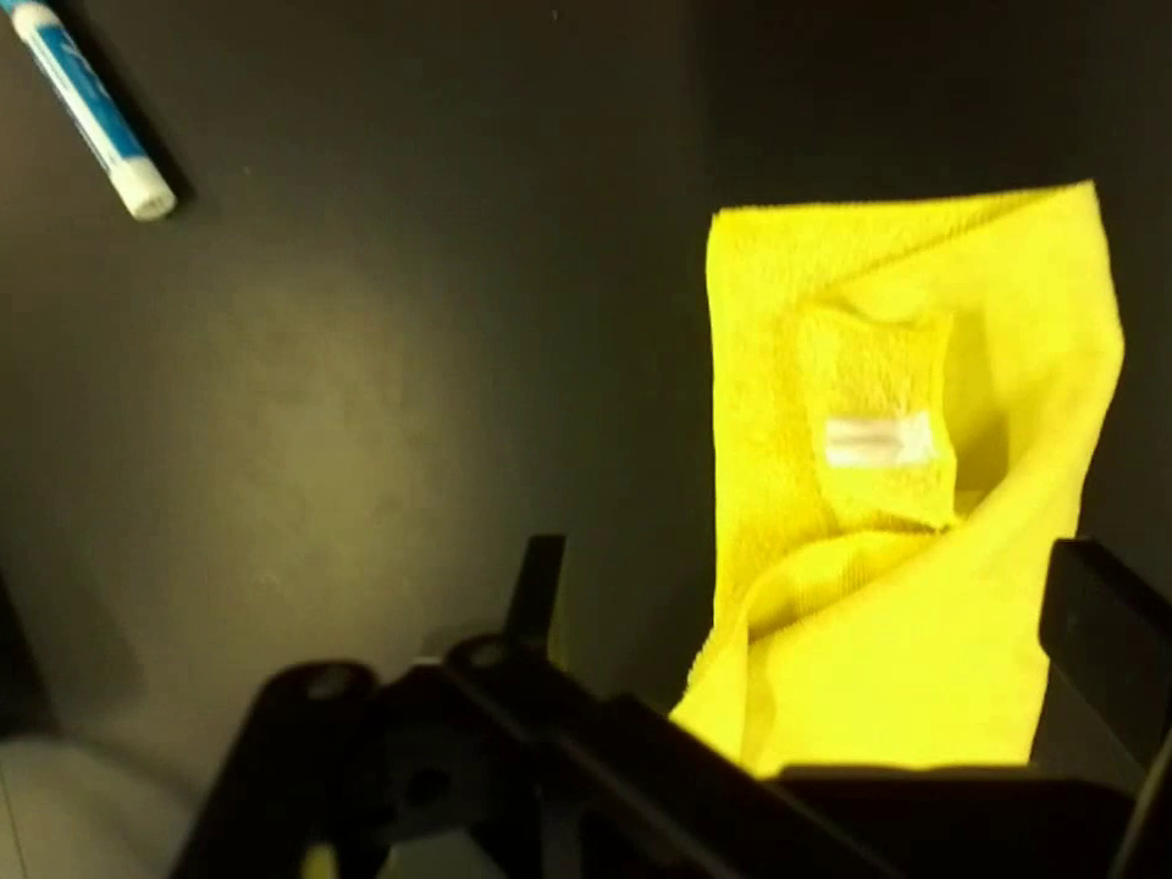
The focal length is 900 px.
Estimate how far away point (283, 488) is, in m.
0.397
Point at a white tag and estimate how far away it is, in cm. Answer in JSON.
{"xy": [867, 441], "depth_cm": 31.8}
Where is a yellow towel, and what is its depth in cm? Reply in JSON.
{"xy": [916, 321], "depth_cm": 31.9}
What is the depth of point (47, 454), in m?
0.421
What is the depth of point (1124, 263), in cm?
30.9
